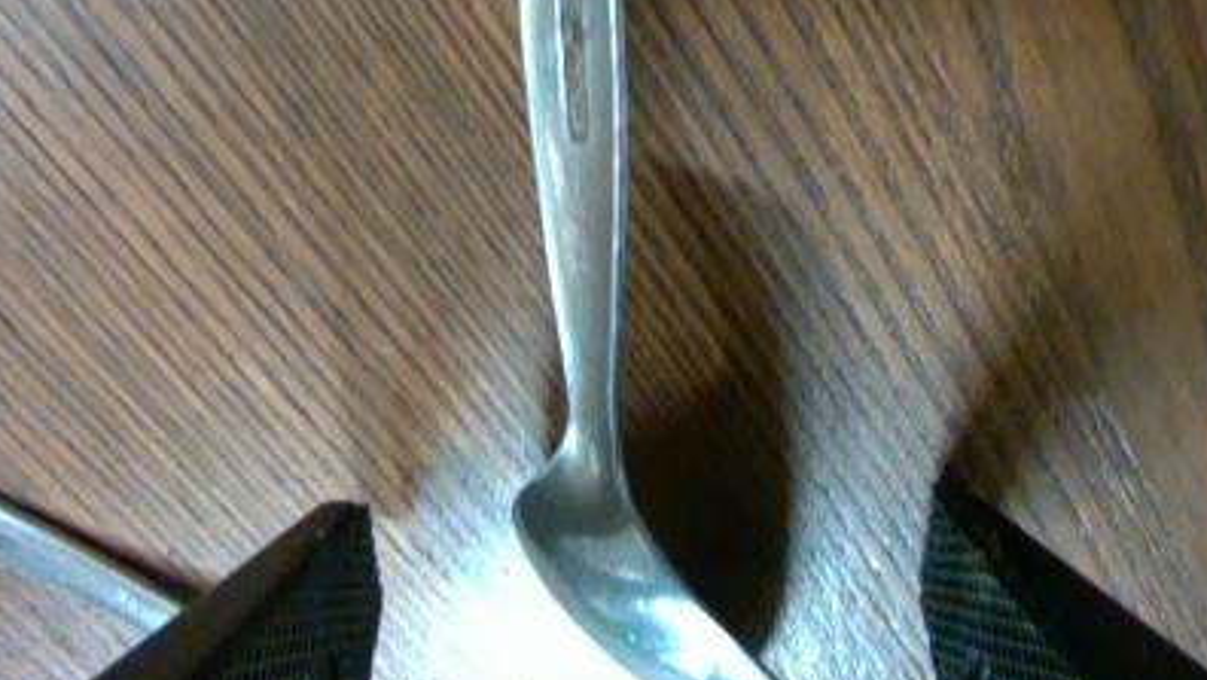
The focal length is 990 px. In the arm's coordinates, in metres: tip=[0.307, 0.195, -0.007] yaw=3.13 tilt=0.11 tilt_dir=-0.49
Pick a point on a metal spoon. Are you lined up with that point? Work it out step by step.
Metal spoon: pixel (605, 568)
Spot straight below the gripper: (650, 528)
Error right in the image ≈ -0.005 m
Error up in the image ≈ -0.005 m
Image right, in the arm's axes = (cos(yaw), sin(yaw)) = (cos(3.13), sin(3.13)) = (-1.000, 0.012)
Image up, in the arm's axes = (-sin(yaw), cos(yaw)) = (-0.012, -1.000)
Move = error right × image right + error up × image up = -0.005 × (-1.000, 0.012) + (-0.005) × (-0.012, -1.000) = (0.005, 0.005) m
New position = tip + move = (0.307, 0.195) + (0.005, 0.005) = (0.312, 0.200) m
Distance to move = √(0.005² + 0.005²) = 0.007 m
Lined up (within 0.02 m)? 0.007 < 0.02, so yes
